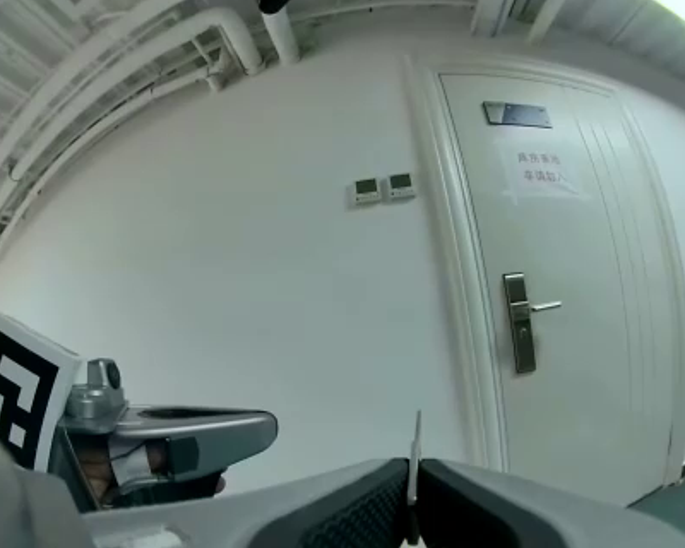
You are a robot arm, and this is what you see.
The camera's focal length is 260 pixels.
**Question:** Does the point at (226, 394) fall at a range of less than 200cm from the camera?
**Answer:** Yes.

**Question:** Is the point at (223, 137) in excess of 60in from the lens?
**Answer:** No.

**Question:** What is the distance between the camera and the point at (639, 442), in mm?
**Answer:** 442mm.

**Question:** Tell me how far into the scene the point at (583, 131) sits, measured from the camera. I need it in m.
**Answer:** 0.730m.

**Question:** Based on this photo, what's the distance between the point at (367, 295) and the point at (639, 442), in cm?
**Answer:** 126.0cm.

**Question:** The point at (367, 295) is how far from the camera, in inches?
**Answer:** 30.4in.

